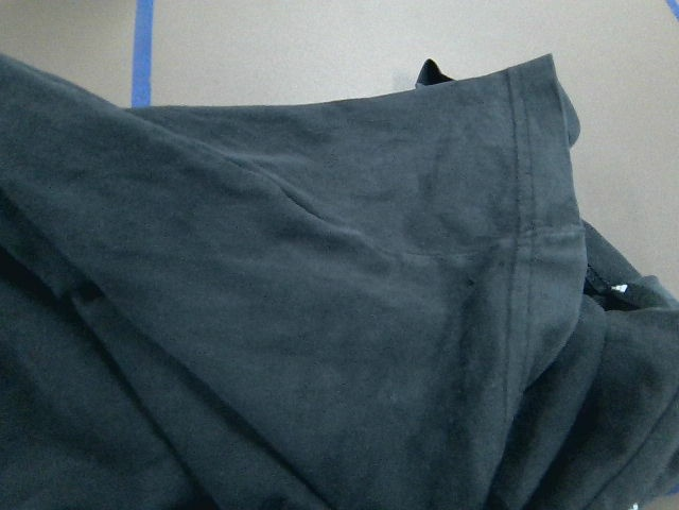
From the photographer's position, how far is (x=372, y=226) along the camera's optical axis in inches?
8.56

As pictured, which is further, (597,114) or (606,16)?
(606,16)

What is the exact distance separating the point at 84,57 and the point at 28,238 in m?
0.132

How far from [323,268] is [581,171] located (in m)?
0.185

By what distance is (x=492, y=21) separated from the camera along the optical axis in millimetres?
348

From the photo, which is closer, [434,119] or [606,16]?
[434,119]

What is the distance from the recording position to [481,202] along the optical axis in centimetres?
22.7

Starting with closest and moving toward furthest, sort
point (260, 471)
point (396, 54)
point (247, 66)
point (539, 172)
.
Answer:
point (260, 471) < point (539, 172) < point (247, 66) < point (396, 54)

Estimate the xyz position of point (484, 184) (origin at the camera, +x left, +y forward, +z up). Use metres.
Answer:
(-0.068, 0.231, 0.033)

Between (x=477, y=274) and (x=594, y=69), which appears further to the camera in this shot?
(x=594, y=69)

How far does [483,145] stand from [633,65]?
194mm

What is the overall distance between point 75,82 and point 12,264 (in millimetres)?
119

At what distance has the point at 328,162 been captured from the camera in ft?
0.758

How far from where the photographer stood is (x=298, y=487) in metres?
0.175

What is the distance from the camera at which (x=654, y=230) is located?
27.8cm

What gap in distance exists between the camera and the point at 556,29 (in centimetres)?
35.6

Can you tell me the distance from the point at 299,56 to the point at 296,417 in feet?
0.717

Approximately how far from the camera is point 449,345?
0.639 feet

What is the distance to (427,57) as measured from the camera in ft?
1.049

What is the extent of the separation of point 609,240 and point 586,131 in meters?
0.081

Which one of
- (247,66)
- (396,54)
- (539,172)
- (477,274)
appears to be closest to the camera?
(477,274)

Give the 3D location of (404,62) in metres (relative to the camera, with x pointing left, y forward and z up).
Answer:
(-0.041, 0.314, 0.122)

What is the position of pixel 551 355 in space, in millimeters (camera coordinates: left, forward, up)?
(-82, 191, -40)
